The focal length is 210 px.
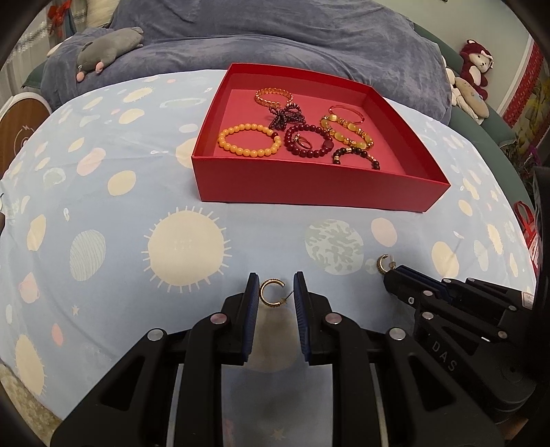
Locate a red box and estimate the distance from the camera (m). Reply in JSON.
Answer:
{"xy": [309, 192], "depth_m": 0.166}

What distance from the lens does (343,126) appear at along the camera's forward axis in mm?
270

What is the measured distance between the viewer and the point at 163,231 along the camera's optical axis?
150 millimetres

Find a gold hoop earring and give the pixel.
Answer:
[271,292]

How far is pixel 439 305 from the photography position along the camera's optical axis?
0.090 m

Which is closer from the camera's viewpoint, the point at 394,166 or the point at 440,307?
the point at 440,307

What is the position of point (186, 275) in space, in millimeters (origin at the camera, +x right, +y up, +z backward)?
(-62, -37, -135)

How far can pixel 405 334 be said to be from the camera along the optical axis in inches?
2.43

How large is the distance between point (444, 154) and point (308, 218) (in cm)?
36.8

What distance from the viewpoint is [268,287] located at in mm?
141

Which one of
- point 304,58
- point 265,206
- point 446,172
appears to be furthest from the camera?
point 304,58

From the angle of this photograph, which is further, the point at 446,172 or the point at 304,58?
the point at 304,58

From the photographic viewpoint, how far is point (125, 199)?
0.159m

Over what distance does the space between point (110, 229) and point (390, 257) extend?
0.808 ft

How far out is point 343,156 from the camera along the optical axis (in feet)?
0.750

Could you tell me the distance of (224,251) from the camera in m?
0.150

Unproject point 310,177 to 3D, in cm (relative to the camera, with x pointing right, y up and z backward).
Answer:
(2.6, 3.4, -15.1)

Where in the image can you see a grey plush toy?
(106, 45)

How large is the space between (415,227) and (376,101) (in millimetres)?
225

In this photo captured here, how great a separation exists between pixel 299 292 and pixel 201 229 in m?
0.093
